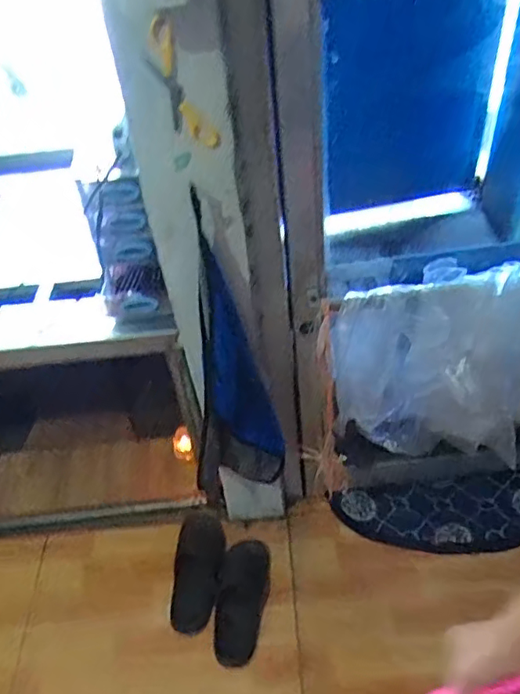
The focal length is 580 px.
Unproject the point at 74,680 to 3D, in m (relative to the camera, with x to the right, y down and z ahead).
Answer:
(-0.384, 0.689, 1.214)

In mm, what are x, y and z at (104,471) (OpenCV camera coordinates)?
(-469, 377, 1762)

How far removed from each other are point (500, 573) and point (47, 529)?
119.5 cm

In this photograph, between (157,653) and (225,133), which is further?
(157,653)

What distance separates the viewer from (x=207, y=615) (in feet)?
4.452

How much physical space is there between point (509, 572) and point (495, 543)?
0.111 metres

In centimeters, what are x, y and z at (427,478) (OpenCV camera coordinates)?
(45.0, 35.1, 155.6)

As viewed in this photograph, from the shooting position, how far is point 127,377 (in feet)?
6.033

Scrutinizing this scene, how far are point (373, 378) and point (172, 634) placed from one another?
74.9 centimetres

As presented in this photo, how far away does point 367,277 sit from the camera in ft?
3.701

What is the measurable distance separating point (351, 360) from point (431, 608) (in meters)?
0.698

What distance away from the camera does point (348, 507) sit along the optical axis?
4.990ft

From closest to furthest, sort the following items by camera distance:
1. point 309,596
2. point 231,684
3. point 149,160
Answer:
point 149,160 < point 231,684 < point 309,596

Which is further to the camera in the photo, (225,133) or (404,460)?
(404,460)

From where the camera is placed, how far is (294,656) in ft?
4.296

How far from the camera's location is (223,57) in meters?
0.700

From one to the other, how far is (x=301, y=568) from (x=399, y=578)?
0.784 ft

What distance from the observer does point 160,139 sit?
738 millimetres

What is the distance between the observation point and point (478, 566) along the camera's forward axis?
1.406m

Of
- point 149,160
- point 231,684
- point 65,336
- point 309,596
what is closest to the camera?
point 149,160

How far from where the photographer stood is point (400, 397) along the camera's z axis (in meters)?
1.130

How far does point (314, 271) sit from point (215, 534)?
81.1 cm

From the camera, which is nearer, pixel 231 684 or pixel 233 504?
pixel 231 684
